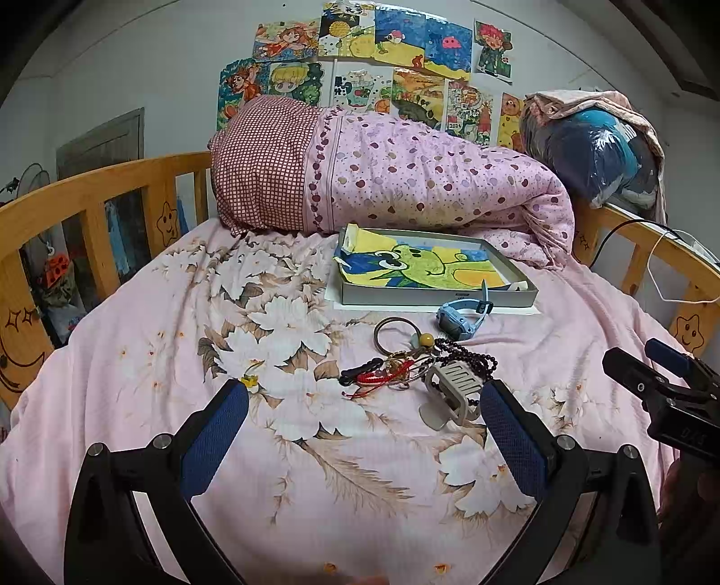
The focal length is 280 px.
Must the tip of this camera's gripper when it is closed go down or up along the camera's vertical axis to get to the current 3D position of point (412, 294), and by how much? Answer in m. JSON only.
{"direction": "up", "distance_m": 0.049}

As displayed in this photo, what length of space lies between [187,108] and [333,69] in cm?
72.3

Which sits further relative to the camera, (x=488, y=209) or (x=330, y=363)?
(x=488, y=209)

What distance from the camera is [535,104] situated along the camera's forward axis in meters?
0.585

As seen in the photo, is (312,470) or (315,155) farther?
(315,155)

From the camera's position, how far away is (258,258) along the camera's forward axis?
506 mm

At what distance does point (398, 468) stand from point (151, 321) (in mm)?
337

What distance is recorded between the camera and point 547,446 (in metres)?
0.060

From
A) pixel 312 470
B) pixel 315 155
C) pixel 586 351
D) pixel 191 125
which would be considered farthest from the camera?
pixel 191 125

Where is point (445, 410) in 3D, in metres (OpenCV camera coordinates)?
(0.082, 0.104, 0.248)

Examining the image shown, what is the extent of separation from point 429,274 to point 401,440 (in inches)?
13.73

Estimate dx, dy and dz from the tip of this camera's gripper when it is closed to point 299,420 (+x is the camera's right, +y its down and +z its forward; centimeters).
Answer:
(-5.3, 6.6, 8.8)

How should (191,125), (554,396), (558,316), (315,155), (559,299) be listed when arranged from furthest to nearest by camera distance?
1. (191,125)
2. (315,155)
3. (559,299)
4. (558,316)
5. (554,396)

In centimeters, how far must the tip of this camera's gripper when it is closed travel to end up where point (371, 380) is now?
14.0

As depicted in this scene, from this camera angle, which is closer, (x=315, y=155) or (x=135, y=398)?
(x=135, y=398)

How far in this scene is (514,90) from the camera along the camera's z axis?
97.4 centimetres

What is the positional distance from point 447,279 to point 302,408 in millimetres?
367

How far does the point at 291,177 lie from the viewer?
1.778 feet

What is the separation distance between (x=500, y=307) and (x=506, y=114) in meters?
1.295

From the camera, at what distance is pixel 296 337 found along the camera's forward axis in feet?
1.048

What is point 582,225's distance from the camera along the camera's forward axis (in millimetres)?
591

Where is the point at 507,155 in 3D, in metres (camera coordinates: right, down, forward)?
(0.380, -0.388, 0.573)

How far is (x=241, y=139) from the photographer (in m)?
0.540

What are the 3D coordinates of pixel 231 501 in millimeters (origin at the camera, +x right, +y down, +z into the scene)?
(-94, 143, 146)

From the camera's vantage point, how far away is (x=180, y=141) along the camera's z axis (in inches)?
38.10

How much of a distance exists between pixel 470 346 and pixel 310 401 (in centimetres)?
21.7

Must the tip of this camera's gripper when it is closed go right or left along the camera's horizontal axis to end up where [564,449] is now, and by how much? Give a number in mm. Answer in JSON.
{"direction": "right", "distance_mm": 60}
